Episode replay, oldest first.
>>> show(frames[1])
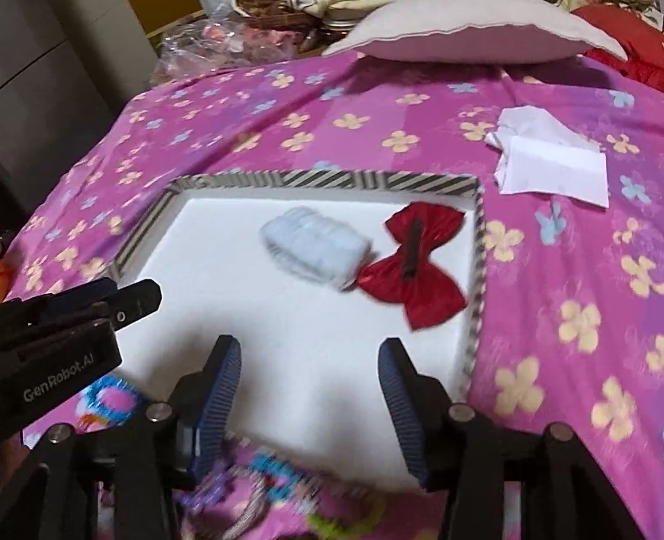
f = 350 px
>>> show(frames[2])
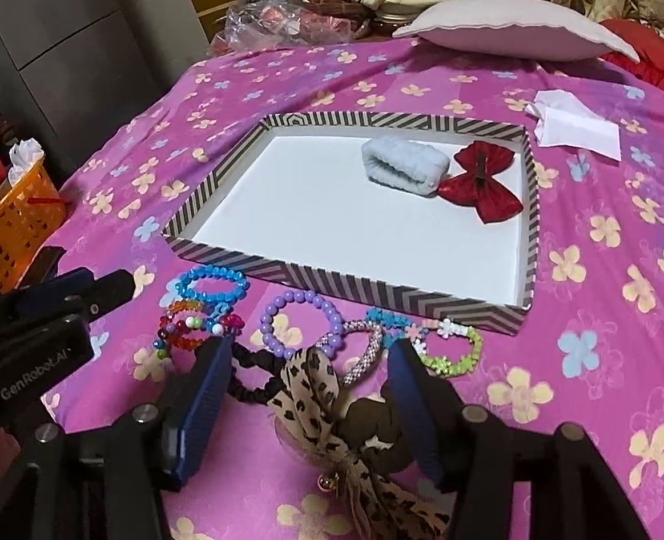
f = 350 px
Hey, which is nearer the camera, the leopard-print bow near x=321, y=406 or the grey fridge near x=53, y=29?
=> The leopard-print bow
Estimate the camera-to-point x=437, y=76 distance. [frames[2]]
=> 494 mm
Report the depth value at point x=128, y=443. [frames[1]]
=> 60 mm
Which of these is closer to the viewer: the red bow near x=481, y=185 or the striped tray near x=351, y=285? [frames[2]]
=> The striped tray
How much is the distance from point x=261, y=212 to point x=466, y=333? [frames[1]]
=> 230 mm
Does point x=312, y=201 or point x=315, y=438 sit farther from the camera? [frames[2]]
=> Point x=312, y=201
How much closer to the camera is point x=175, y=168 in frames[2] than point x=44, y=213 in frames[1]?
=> 89 mm
